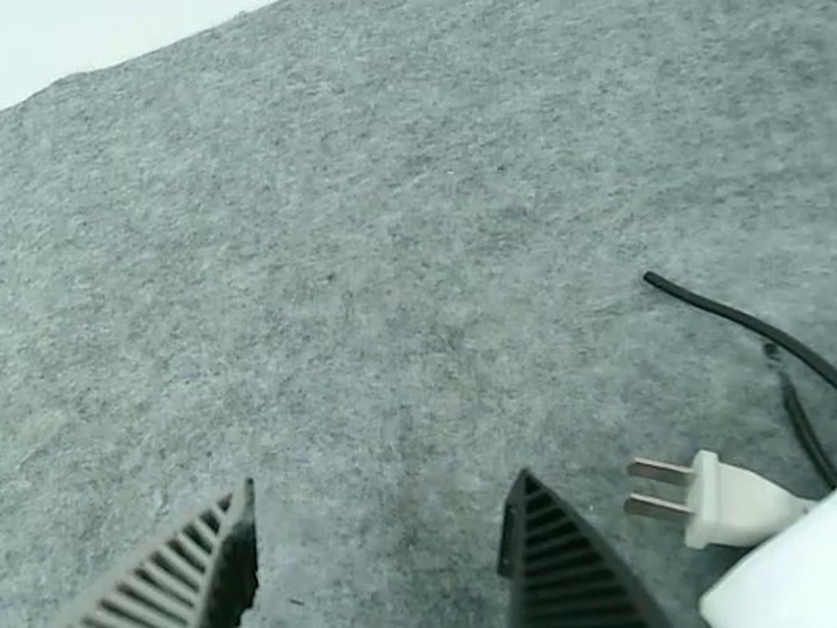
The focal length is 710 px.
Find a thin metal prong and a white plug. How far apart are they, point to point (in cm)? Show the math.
Thin metal prong: at (653, 507), depth ≈ 16.3 cm
White plug: at (730, 507), depth ≈ 15.1 cm
Gap across the image ≈ 1.1 cm
Depth gap = 16.3 - 15.1 = 1.2 cm
Distance = √(gap across the image² + depth gap²) = √(1.1² + 1.2²) = 1.6 cm
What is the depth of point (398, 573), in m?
0.180
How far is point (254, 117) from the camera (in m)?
0.280
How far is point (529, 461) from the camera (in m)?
0.186
